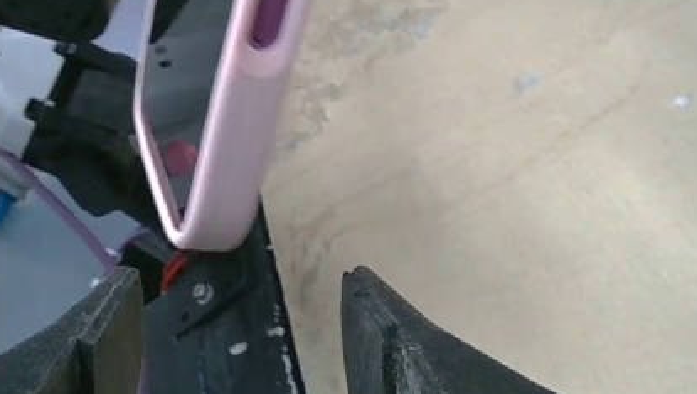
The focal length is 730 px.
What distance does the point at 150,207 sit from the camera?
0.485m

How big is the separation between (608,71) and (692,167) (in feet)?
0.242

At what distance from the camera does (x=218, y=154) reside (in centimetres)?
11.7

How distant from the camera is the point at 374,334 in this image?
109 mm

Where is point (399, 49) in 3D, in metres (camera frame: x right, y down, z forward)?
(0.031, -0.096, 0.488)

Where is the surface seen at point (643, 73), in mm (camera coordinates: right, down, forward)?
(134, -57, 358)

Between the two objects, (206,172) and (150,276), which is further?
(150,276)

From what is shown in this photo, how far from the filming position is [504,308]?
1.111 feet

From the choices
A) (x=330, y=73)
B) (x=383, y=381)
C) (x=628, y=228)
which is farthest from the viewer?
(x=330, y=73)

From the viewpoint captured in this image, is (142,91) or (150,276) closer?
(142,91)

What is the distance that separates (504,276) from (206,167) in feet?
0.821

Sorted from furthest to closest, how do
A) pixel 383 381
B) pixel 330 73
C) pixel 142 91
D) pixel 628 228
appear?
pixel 330 73
pixel 628 228
pixel 142 91
pixel 383 381

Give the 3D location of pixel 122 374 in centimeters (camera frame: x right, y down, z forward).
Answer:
(-3.7, 2.9, 11.4)

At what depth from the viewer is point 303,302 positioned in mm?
423

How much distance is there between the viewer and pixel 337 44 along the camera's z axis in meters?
0.540

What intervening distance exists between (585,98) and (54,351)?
32.5 cm

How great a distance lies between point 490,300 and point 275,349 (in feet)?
0.431

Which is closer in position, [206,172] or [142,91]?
[206,172]

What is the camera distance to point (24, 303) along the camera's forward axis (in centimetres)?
63.9

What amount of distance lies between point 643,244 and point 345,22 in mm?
303

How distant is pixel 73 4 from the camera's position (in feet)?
0.976

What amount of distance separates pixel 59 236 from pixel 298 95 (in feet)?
0.953

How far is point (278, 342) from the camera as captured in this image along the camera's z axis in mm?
415
